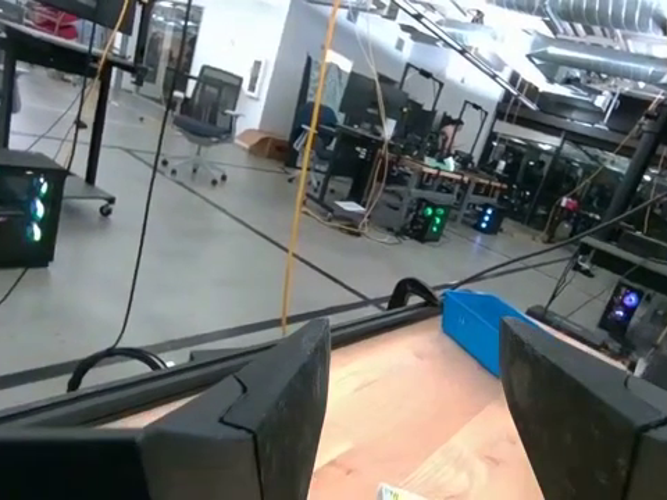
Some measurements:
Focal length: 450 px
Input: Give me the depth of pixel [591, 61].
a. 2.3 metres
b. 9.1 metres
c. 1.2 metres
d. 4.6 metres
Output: d
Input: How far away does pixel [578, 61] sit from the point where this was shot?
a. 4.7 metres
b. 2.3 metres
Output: a
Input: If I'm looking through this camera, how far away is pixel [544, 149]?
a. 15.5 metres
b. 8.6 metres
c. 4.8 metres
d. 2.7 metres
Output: c
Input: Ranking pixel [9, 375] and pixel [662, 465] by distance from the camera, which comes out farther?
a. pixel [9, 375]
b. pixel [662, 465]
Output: a
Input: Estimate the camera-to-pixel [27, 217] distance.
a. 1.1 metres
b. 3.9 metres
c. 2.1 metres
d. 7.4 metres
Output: c
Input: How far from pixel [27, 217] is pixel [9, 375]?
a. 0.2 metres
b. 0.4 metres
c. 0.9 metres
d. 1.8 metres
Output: c
